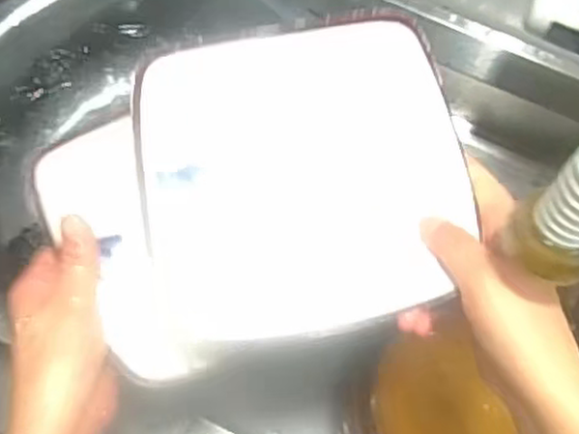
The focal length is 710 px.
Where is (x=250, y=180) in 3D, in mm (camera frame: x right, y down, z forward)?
(-24, -23, 441)

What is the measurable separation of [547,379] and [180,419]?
1.224 feet

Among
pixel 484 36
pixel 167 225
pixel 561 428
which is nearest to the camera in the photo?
pixel 561 428

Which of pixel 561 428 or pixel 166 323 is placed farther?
pixel 166 323

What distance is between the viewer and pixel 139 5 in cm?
70.0

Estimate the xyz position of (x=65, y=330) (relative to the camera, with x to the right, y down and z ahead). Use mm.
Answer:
(-125, 63, 406)

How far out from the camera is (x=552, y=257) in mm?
326

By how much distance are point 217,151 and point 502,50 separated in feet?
1.223

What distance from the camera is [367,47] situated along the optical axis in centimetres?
44.1

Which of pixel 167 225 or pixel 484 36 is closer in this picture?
pixel 167 225

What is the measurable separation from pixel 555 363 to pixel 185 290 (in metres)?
0.212

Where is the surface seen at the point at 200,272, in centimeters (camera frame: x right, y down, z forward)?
(-5.4, 3.3, 43.4)

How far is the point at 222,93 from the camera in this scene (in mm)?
442

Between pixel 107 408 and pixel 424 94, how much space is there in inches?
10.44

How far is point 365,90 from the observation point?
0.442 metres

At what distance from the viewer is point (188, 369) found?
1.397ft

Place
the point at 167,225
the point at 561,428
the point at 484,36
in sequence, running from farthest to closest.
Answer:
1. the point at 484,36
2. the point at 167,225
3. the point at 561,428

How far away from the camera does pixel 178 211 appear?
433mm

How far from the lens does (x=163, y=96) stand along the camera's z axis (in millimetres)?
432

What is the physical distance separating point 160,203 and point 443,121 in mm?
178

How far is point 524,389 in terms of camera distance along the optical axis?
1.200 feet

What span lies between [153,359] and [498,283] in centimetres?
20.4
